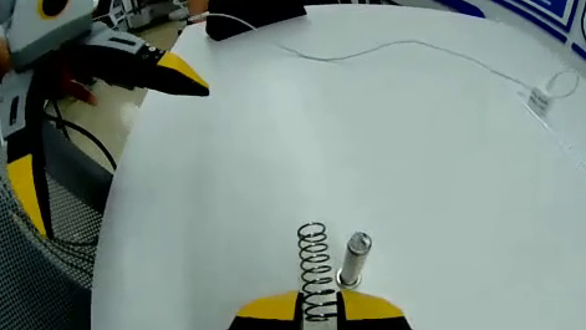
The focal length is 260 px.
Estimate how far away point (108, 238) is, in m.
0.172
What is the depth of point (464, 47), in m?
0.449
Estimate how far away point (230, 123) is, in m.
0.269
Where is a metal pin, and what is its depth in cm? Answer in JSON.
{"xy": [348, 277], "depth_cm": 15.0}
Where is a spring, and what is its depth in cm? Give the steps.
Location: (312, 247)
Edge pixels: (301, 273), (332, 270)
Size in pixels = sqrt((332 - 301)^2 + (273 - 270)^2) = 31 px
True size ≈ 2.1 cm
Depth = focal length * true size / size in pixels = 260 * 2.1 / 31 = 17.6 cm
